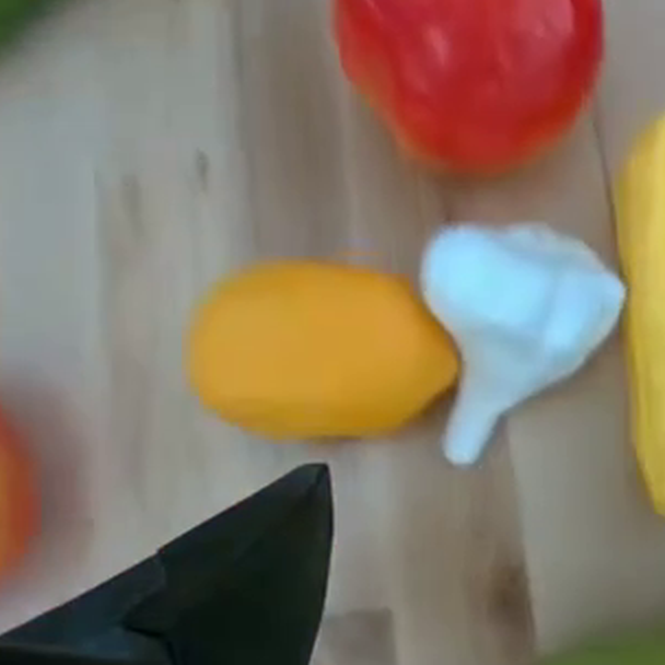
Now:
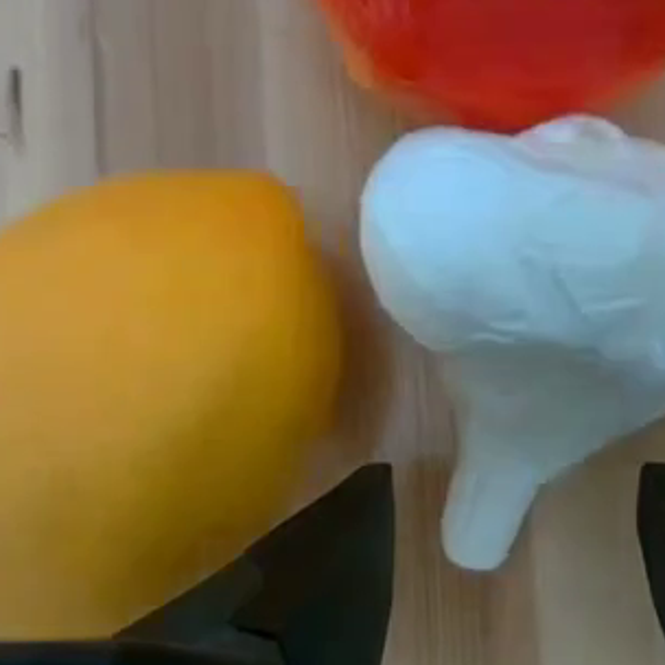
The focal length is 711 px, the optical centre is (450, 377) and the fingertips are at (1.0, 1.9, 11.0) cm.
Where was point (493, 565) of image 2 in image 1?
[472, 461]
